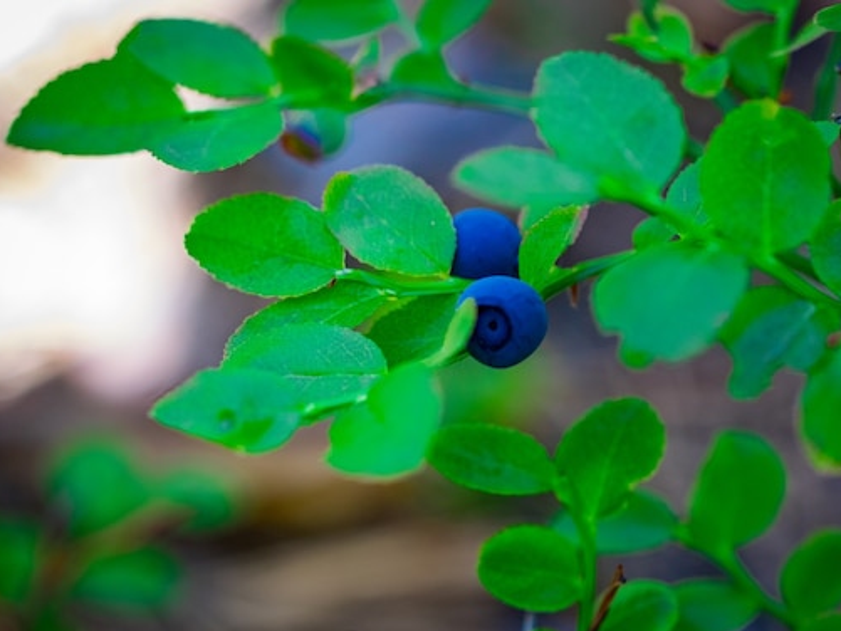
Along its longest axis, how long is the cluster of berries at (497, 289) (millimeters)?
12 millimeters

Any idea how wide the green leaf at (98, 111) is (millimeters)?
7 millimeters

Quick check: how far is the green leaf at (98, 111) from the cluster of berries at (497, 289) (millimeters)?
39 millimeters

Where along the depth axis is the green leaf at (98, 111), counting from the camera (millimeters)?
146 millimeters

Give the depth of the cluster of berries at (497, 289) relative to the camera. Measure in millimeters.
132 millimeters

